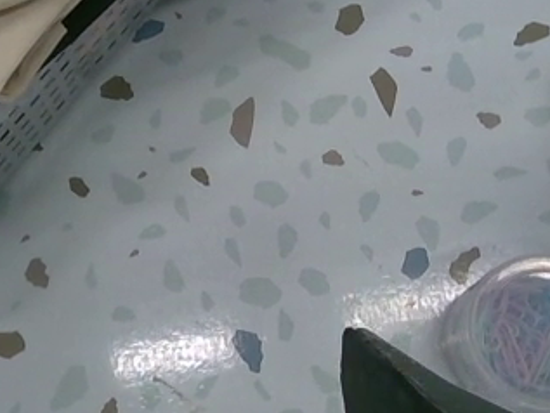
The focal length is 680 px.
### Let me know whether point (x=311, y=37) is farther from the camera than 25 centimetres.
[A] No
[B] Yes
B

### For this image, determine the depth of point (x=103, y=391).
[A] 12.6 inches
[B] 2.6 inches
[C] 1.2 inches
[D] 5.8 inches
A

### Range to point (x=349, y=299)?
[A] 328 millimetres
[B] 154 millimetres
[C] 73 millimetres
A

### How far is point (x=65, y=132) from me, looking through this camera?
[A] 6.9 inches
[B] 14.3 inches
B

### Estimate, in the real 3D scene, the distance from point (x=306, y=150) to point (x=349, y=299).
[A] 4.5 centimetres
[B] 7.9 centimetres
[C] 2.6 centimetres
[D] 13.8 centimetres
B

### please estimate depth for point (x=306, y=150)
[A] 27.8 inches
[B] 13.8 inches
B

